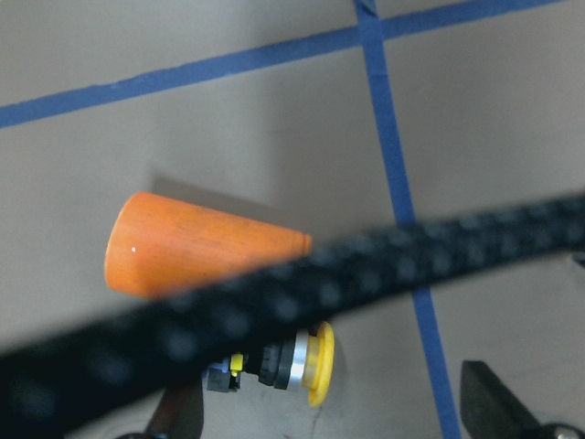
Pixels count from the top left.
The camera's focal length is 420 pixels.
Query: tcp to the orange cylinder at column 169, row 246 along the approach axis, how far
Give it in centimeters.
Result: 1.6
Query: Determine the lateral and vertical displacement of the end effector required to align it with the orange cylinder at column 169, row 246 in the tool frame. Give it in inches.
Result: left by 2.5 and up by 1.8
